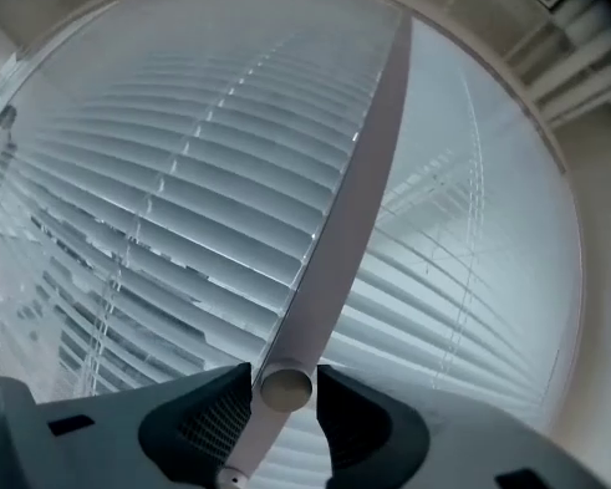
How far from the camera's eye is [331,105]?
169 millimetres

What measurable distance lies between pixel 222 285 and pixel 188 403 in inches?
3.35

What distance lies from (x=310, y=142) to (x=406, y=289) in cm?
14.9

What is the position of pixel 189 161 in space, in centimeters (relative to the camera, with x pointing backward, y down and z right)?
(-13.8, -7.5, -9.6)

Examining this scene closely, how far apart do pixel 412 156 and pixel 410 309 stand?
156 millimetres

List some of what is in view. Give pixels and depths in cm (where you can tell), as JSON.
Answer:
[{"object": "thinner pale stub", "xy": [234, 487]}, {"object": "tilt wand", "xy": [344, 218], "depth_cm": 13.0}]

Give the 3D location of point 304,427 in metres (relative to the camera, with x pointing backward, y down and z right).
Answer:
(-0.107, 0.141, 0.004)

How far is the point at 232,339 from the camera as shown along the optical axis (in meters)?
0.11

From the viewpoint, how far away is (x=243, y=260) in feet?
0.42

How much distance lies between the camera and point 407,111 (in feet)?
0.62

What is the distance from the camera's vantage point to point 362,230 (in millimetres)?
132

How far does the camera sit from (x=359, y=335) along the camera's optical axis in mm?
135

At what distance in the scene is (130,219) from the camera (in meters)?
0.12

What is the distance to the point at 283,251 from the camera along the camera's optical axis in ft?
0.44

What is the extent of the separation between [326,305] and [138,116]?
26.8 centimetres
